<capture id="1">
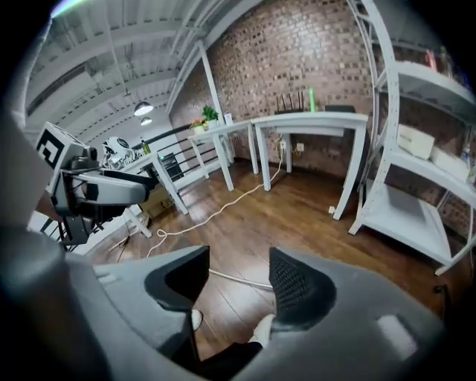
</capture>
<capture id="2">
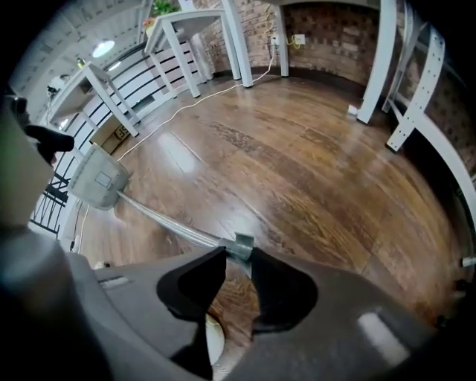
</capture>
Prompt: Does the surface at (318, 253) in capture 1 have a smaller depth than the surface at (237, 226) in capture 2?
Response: no

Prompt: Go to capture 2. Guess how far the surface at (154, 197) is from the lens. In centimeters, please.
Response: 29.8 cm

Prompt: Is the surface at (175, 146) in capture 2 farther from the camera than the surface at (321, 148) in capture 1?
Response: no

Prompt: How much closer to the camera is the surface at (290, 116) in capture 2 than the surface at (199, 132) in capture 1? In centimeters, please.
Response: 88.1 cm

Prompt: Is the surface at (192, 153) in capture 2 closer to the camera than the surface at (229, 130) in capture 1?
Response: yes

